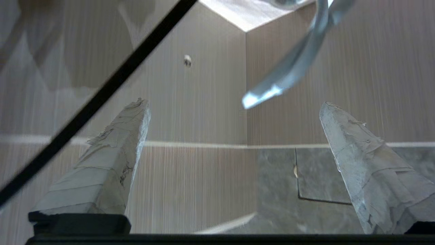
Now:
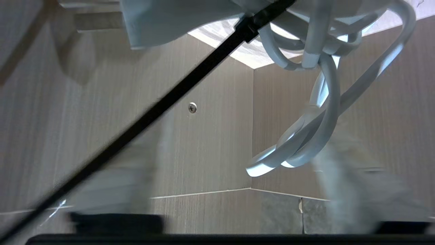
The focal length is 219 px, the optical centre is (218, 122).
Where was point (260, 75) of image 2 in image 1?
[252, 38]
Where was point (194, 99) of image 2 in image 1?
[189, 53]
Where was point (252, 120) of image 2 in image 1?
[246, 81]
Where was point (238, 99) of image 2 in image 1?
[231, 59]
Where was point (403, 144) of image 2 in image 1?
[387, 81]
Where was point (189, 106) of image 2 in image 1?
[184, 60]
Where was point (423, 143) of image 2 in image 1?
[405, 77]
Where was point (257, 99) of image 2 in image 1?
[249, 60]
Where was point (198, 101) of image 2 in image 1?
[193, 56]
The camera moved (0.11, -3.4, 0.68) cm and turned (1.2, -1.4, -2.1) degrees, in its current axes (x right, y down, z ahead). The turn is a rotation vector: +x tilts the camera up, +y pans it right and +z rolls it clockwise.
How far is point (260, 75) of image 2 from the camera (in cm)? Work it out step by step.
Same point in image 1: (252, 38)
Lens distortion: small
Corrected for the turn = (252, 38) rotated by (-1.2, 1.4, 2.1) degrees = (260, 44)
Disparity in y = 44 - 75 = -31 px
Pixels from centre = 44 - 122 = -78 px
Depth = (focal length · move down - pixels from centre · move ahead) / disparity = (219 · (-3.4) - (-78) · 0.68) / (-31) = (-744.6 - (-53.04)) / (-31) = -691.56 / (-31) = 22.3 cm
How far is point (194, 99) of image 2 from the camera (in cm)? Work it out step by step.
Same point in image 1: (189, 53)
Lens distortion: small
Corrected for the turn = (189, 53) rotated by (-1.2, 1.4, 2.1) degrees = (197, 57)
Disparity in y = 57 - 99 = -42 px
Pixels from centre = 57 - 122 = -65 px
Depth = (focal length · move down - pixels from centre · move ahead) / disparity = (219 · (-3.4) - (-65) · 0.68) / (-42) = (-744.6 - (-44.2)) / (-42) = -700.4 / (-42) = 16.7 cm
